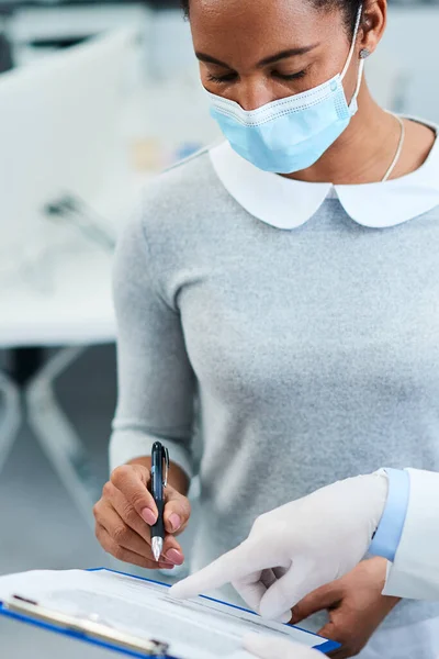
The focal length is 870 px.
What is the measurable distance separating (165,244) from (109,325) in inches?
32.6

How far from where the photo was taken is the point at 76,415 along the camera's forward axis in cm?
293

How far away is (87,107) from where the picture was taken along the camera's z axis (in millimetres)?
2057

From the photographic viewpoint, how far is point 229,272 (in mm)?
900

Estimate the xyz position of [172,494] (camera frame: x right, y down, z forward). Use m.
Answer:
(-0.05, 0.16, 0.87)

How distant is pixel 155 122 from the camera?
2.85 metres

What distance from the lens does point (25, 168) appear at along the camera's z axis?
1.80 metres

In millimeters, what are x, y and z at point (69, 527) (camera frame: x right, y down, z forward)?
(-404, 534, 2354)

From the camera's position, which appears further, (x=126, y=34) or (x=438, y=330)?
(x=126, y=34)

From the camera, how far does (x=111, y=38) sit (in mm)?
2365

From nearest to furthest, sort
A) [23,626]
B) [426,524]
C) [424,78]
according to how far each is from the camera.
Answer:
[426,524]
[23,626]
[424,78]

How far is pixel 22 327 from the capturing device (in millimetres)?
1736

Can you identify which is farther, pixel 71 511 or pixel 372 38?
pixel 71 511

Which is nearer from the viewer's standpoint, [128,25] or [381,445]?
[381,445]

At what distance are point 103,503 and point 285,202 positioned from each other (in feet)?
1.17

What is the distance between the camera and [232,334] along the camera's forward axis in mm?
884

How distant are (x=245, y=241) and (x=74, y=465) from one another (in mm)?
1453

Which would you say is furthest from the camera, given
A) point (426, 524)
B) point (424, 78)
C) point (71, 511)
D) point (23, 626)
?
point (424, 78)

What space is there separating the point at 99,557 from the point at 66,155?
3.27 ft

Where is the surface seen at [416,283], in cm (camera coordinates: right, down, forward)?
(19, -4, 85)

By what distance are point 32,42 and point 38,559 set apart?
3.03 metres

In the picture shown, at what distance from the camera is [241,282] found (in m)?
0.89

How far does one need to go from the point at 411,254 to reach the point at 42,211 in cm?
125
